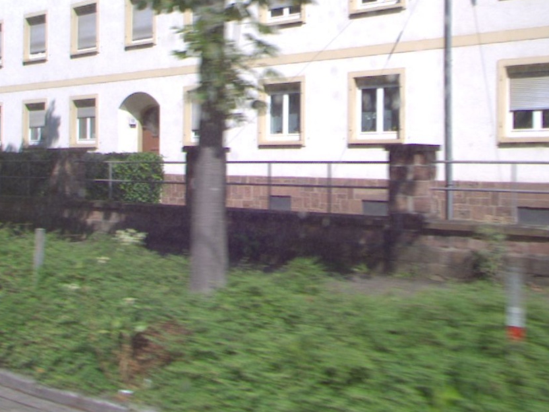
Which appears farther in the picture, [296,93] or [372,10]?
[296,93]

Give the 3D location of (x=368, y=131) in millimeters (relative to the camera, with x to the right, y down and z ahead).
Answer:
(2246, -1721, 15435)

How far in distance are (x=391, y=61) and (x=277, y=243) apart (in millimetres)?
7084

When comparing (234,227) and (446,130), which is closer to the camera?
(234,227)

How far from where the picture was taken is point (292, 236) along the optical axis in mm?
9250

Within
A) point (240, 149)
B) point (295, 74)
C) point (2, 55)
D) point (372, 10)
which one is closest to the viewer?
point (372, 10)

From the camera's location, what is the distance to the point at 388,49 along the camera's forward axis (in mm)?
14774

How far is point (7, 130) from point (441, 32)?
55.6ft

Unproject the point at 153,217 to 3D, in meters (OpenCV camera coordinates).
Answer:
(-2.05, 0.19, 11.01)

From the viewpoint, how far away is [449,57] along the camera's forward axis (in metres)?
13.8

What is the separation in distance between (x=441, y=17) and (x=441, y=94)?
5.36 ft

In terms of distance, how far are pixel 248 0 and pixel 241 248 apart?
5.30m

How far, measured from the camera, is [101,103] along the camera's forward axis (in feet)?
68.4

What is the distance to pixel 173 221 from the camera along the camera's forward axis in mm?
10700

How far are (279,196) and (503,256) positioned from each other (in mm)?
9755

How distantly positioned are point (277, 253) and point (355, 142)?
657 cm

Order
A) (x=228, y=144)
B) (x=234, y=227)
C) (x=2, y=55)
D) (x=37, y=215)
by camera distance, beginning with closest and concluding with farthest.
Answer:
(x=228, y=144) → (x=234, y=227) → (x=37, y=215) → (x=2, y=55)

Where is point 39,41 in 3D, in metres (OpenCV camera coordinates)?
(-8.45, -5.67, 22.95)

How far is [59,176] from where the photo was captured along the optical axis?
1246 centimetres

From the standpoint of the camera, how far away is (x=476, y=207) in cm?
1376

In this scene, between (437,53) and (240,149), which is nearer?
(437,53)

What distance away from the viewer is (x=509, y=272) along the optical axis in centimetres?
748

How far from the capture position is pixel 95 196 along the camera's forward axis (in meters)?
14.2
